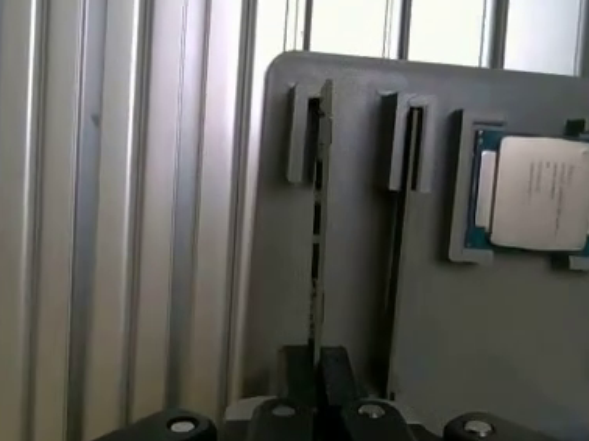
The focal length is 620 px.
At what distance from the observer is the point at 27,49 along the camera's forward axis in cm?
23.0

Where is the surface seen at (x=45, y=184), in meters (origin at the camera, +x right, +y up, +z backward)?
(-0.098, 0.014, -0.236)

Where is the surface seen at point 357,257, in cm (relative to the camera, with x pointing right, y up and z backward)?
(2.4, -1.4, -24.2)

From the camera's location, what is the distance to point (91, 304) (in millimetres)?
242

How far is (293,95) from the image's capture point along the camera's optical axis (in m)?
0.223

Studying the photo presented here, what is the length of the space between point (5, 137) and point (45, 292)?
0.206 ft

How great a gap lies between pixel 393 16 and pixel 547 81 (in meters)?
0.066

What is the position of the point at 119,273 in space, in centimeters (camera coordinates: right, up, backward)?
(-7.0, -2.1, -24.2)

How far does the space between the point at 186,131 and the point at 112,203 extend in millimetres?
41

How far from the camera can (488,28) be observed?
248mm

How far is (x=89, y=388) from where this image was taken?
245mm

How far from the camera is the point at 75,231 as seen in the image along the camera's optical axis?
0.786ft

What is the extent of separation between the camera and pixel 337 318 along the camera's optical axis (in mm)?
244

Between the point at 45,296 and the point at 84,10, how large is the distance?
0.376 ft

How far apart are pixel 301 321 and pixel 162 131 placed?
0.093 metres

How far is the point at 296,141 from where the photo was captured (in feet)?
0.725

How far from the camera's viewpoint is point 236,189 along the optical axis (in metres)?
0.243
